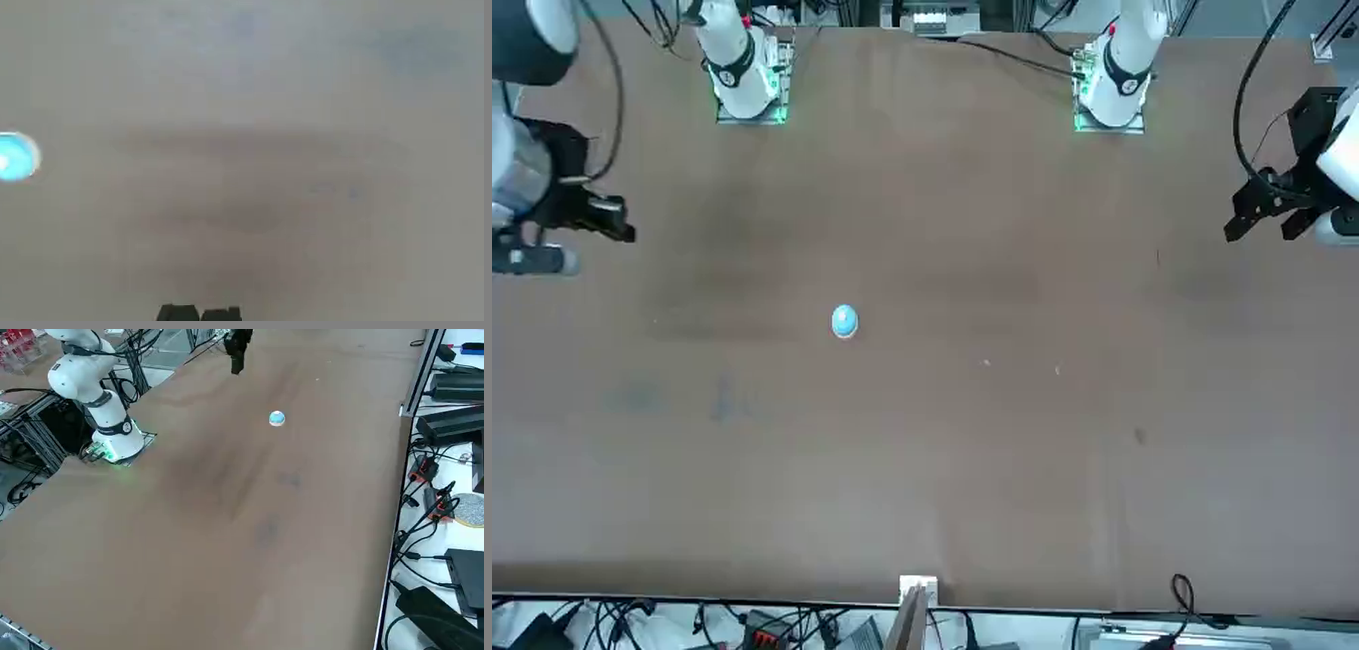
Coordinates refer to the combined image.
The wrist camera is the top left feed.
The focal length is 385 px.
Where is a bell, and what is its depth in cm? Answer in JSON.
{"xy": [8, 156], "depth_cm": 46.9}
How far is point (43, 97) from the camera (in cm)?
47.5
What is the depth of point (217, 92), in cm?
47.2
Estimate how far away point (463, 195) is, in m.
0.516
